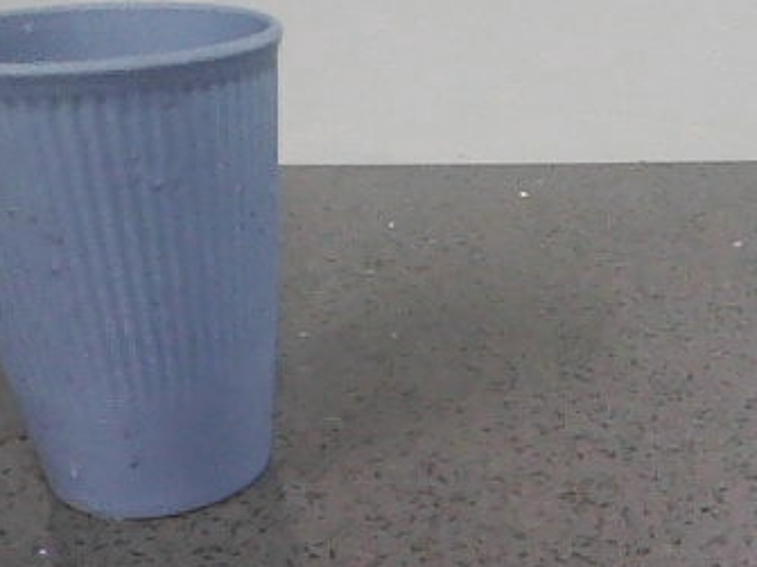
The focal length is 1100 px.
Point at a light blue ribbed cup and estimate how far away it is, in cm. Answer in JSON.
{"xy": [98, 138], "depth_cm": 21.4}
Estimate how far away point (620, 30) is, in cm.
51.4
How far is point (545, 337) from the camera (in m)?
0.36
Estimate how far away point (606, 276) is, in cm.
40.8
